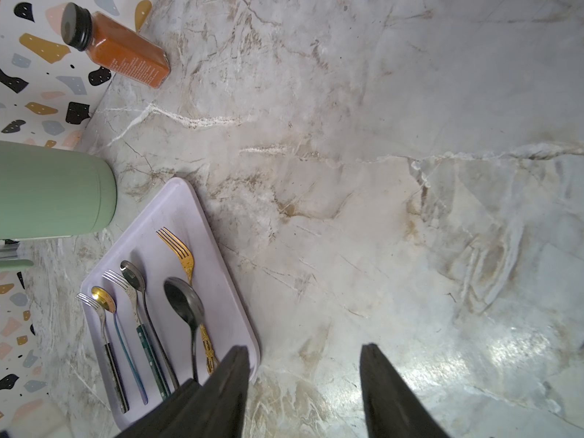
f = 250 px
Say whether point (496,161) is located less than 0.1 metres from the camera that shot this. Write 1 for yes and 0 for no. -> 0
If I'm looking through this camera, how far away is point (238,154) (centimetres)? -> Roughly 30.6 centimetres from the viewpoint.
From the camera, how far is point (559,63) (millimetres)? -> 156 millimetres from the camera.
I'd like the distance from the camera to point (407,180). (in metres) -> Approximately 0.208 metres.
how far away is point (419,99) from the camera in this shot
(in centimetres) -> About 20.2 centimetres from the camera.
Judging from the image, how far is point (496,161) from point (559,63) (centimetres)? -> Just about 6.8 centimetres.
